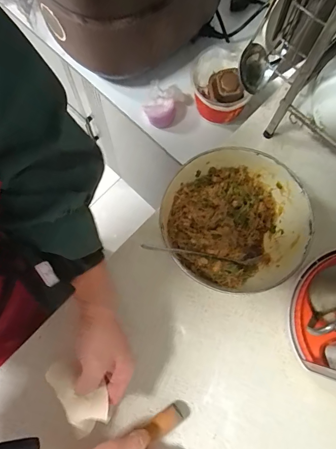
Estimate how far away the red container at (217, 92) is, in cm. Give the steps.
Edges: (220, 46), (220, 124)
Real span ≈ 13.8 cm
Apparent span = 124 - 46 = 78 px
Focal length ≈ 340 px
Distance = focal length × real span / apparent span = 340 × 13.8 / 78 = 60.2 cm
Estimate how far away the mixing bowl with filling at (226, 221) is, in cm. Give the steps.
Edges: (158, 220), (313, 220)
Real span ≈ 22.5 cm
Apparent span = 313 - 158 = 155 px
Distance = focal length × real span / apparent span = 340 × 22.5 / 155 = 49.4 cm
